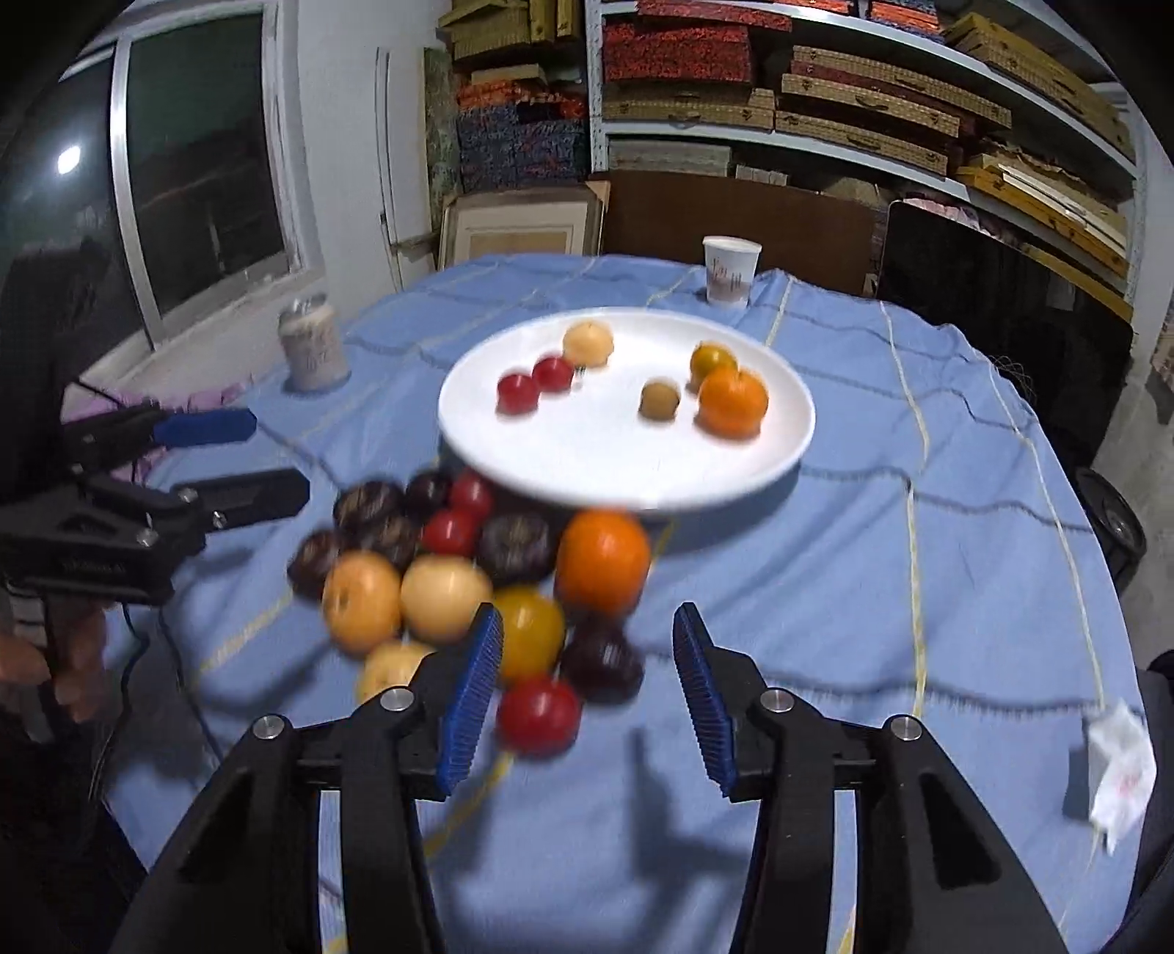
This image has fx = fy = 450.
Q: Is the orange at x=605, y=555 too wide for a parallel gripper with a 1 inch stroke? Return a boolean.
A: True
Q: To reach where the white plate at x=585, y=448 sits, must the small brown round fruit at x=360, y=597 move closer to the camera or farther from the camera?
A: farther
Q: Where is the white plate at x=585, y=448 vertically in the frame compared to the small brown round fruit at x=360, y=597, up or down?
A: up
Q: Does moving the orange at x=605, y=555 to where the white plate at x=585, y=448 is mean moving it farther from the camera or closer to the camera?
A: farther
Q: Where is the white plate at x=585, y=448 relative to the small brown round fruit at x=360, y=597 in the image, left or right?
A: right
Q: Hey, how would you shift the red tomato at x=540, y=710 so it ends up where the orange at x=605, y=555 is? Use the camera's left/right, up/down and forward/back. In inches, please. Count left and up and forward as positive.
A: -0.9, 2.0, 1.5
